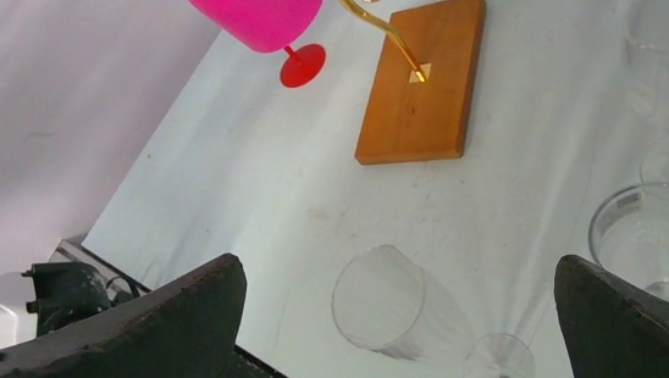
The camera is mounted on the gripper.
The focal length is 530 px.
Weighing the spot at (47, 296) against the spot at (230, 272) for camera distance, the nearer is the spot at (230, 272).
The depth of the spot at (127, 181) exceeds that of the spot at (636, 367) by 76 cm.
Of the two, the spot at (44, 248) and the spot at (464, 209), the farther is the spot at (44, 248).
